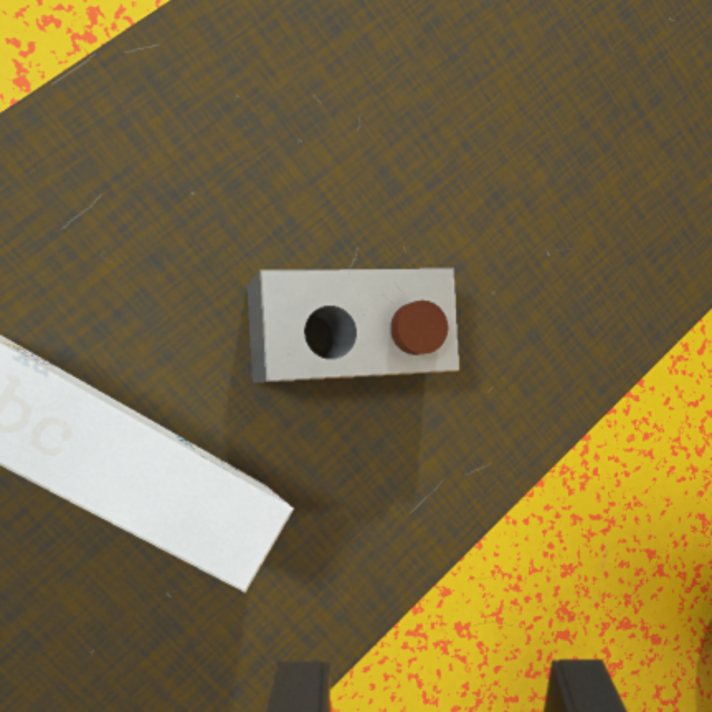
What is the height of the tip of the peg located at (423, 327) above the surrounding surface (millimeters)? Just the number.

8

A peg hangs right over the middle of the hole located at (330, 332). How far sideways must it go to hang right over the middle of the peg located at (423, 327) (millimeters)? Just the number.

29

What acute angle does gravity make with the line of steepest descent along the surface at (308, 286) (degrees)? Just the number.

90

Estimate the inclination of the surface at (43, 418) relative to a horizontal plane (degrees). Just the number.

0

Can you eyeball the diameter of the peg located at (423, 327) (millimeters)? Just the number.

18

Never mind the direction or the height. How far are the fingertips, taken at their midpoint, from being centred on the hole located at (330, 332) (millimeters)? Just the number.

60

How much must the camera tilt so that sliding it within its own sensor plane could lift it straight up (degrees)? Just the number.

74

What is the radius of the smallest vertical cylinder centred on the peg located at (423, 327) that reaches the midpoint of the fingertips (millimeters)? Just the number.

77

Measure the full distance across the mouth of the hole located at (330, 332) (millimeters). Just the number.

18

